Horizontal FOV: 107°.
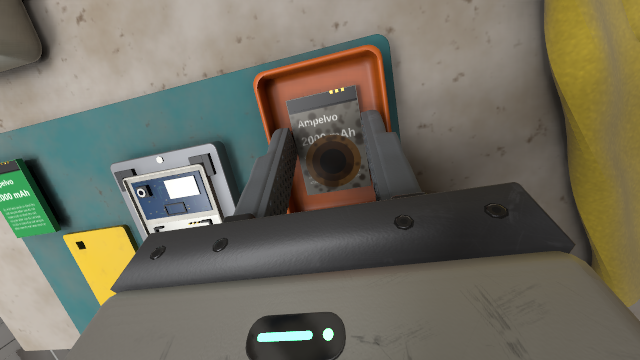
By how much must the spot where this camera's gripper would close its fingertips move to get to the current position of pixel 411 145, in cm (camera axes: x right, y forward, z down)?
(5.7, 1.0, 0.6)

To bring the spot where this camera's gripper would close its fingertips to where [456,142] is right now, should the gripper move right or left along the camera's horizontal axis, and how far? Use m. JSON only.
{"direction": "right", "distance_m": 0.085}

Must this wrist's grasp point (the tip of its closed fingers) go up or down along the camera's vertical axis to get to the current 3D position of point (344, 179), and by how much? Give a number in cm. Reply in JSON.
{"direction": "down", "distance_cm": 2.9}

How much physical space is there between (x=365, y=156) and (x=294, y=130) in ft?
0.160

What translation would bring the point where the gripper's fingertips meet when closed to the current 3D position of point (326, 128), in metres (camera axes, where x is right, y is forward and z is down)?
(0.000, 0.001, -0.003)

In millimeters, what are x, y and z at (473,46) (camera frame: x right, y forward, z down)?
(90, 139, -78)

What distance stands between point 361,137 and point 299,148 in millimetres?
41

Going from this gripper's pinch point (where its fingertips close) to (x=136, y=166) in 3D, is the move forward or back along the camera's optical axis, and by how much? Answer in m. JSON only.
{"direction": "forward", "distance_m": 0.023}

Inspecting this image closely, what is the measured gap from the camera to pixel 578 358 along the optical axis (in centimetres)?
3.4

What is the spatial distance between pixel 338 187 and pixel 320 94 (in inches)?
2.39

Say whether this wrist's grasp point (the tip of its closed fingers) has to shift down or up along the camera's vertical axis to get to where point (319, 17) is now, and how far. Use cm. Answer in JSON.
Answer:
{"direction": "up", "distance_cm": 7.0}

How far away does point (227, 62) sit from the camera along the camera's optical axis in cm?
15.9

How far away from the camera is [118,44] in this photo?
0.164m

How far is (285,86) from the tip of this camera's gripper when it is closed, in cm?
4.0

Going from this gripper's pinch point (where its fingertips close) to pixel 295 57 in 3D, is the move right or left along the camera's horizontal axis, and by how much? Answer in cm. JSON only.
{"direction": "left", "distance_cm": 2.0}

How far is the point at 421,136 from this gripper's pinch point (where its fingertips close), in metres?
0.063

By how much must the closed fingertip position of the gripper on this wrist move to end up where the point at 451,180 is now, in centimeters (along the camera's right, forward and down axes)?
(8.6, 1.4, 2.9)

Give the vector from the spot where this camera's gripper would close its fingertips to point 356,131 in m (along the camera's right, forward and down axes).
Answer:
(0.018, -0.001, -0.001)

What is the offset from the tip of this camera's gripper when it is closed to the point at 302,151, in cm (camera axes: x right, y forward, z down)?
(-1.6, 0.7, 1.0)

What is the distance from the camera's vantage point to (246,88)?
15.8 cm
